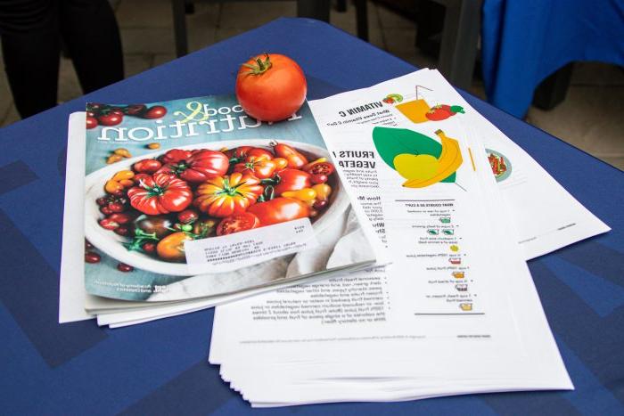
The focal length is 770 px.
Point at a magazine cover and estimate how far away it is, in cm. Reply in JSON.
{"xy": [210, 202], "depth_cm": 62.3}
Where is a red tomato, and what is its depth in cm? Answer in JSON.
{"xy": [271, 87], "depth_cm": 68.3}
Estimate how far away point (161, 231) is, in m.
0.601
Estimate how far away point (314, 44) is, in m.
0.835
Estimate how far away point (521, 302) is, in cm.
56.8
